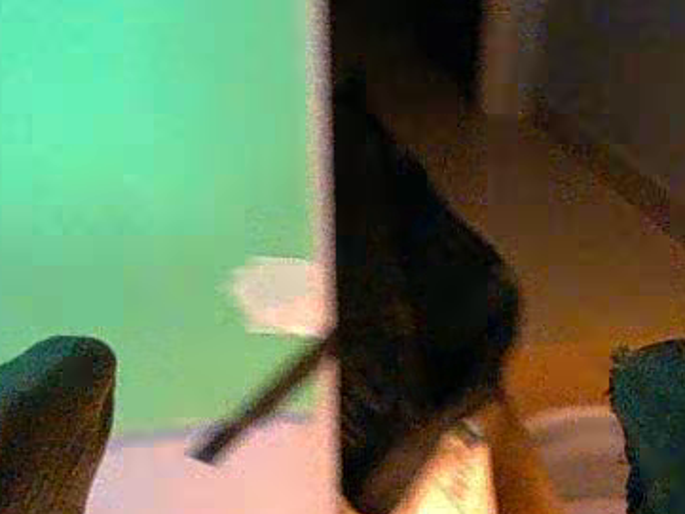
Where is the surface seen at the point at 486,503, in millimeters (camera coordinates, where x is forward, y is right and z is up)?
(819, 153, -264)

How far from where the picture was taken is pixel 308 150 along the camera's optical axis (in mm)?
356

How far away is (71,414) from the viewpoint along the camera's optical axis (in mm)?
80

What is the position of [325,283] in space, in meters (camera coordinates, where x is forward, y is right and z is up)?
(0.393, -0.009, -0.014)

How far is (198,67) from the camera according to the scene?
32.9cm

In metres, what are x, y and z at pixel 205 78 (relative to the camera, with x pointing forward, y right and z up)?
(0.332, -0.059, 0.077)

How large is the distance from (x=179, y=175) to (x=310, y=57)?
0.079 meters

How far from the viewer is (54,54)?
315 mm

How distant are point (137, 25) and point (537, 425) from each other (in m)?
0.742

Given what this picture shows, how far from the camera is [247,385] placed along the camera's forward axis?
0.414m

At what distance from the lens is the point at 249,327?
1.297 feet

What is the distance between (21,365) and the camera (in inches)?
3.20

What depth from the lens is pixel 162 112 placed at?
0.335 metres

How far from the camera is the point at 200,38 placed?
323 millimetres
